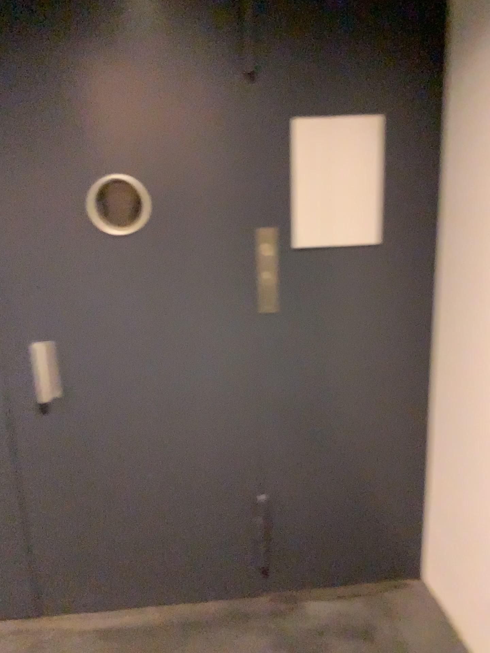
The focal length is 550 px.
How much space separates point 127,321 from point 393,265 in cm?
94

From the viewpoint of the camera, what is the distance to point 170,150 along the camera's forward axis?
1.78 meters

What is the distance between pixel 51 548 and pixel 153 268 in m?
1.14

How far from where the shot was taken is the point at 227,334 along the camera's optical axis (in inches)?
76.7

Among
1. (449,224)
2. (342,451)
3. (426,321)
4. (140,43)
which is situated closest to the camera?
(140,43)

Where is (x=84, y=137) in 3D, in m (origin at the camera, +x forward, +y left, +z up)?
(1.75, 0.51, 0.58)

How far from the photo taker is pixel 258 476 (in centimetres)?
209

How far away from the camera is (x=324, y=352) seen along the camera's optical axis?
2.00 m

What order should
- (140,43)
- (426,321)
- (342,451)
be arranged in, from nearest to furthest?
1. (140,43)
2. (426,321)
3. (342,451)

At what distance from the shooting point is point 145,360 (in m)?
1.94

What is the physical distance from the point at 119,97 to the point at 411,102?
95 centimetres

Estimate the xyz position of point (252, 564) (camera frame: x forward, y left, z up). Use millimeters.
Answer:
(2156, -34, -957)

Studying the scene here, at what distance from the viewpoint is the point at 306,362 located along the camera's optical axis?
1998mm

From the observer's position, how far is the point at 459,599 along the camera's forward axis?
1912 mm

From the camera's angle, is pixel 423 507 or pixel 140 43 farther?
pixel 423 507

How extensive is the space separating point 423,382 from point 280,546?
0.85 metres

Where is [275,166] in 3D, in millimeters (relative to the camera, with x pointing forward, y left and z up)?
(1854, -107, 517)

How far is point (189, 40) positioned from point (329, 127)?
0.52 metres

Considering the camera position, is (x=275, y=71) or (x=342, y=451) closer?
(x=275, y=71)

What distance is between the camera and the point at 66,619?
2113 millimetres

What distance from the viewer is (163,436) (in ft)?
6.61

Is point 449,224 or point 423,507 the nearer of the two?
point 449,224

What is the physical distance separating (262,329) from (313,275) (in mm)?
264
